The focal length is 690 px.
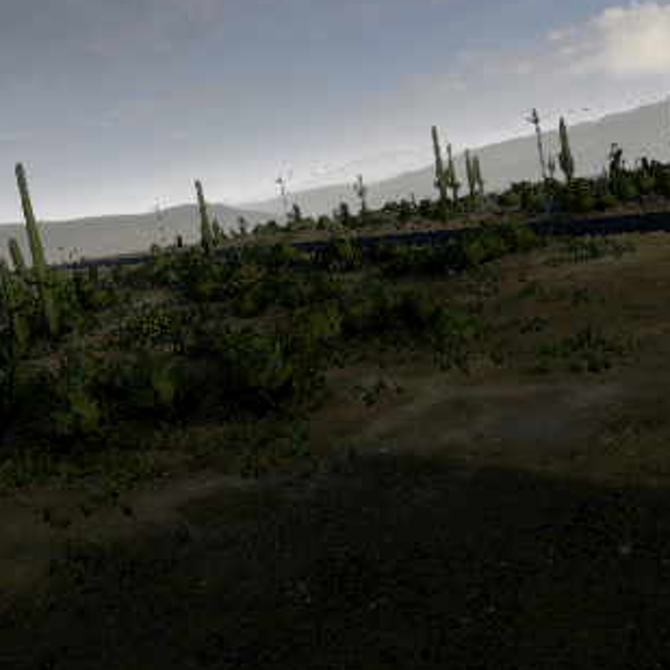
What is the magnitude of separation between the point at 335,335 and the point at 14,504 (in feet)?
38.5

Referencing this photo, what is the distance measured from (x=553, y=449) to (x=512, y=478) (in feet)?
4.09

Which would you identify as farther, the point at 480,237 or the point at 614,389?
the point at 480,237

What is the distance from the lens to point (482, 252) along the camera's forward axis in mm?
33929

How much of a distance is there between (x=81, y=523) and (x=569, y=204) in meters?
45.2

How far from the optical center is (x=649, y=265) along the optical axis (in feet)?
87.8

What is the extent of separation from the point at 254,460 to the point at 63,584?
403cm

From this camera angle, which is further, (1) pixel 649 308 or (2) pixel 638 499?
(1) pixel 649 308

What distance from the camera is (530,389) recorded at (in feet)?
53.4

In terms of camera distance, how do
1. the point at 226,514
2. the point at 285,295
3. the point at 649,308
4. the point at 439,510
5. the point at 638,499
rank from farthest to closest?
1. the point at 285,295
2. the point at 649,308
3. the point at 226,514
4. the point at 439,510
5. the point at 638,499

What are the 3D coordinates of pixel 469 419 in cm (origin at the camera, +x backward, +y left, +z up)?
(-1524, -296, -176)

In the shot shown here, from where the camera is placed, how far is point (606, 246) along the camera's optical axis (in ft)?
107

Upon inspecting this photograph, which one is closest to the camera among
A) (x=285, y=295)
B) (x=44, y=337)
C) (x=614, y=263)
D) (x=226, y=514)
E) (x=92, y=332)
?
(x=226, y=514)

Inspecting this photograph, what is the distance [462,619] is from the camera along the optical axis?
28.1 feet

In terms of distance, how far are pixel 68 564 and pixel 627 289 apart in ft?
63.7

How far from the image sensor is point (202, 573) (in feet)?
36.8

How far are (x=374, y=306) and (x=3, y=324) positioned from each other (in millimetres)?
40303

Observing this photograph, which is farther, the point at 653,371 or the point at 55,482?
the point at 55,482

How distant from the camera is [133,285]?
63687 mm

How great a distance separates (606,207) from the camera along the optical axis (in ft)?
162

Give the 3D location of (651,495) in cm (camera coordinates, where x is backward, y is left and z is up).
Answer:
(-1032, -472, -234)

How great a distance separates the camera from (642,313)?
20489mm

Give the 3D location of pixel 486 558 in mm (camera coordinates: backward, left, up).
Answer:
(-9702, -2084, -2958)
